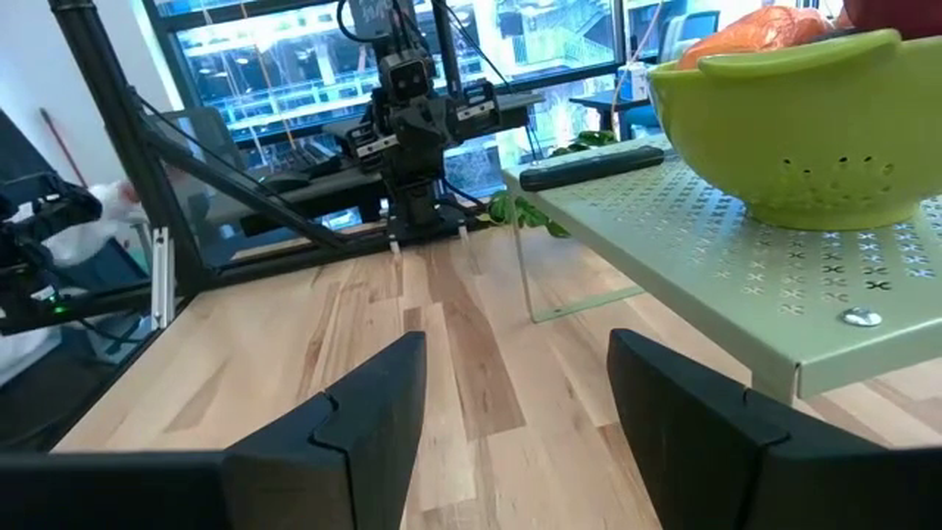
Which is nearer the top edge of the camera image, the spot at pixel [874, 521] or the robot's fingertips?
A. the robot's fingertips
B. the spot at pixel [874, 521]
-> A
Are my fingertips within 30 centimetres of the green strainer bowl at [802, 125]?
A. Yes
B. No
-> A
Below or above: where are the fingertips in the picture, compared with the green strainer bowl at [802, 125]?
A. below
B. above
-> A
